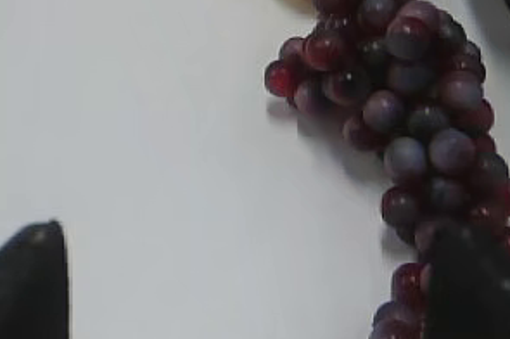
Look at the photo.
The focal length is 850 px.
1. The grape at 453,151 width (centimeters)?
1.7 centimetres
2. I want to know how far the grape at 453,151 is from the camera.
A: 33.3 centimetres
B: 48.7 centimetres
A
